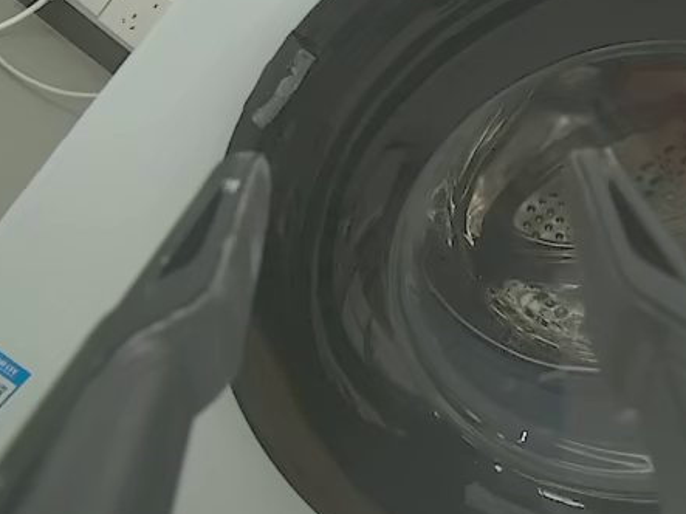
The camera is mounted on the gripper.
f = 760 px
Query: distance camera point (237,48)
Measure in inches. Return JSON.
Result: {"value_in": 15}
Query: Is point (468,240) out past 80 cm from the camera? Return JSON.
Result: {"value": false}
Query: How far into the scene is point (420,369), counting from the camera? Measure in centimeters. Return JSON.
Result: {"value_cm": 47}
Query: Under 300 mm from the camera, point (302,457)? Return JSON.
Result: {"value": false}
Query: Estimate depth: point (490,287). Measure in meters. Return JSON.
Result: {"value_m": 0.49}
